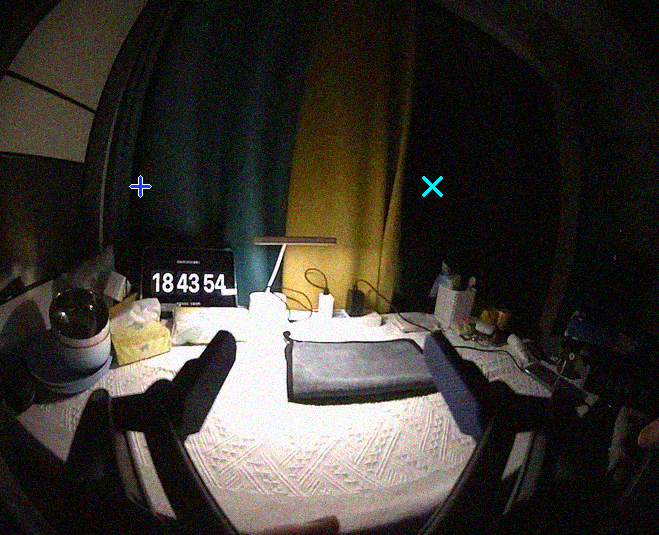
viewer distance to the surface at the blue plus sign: 20.6 inches
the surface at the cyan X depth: 28.8 inches
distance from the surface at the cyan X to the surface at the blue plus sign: 34.2 inches
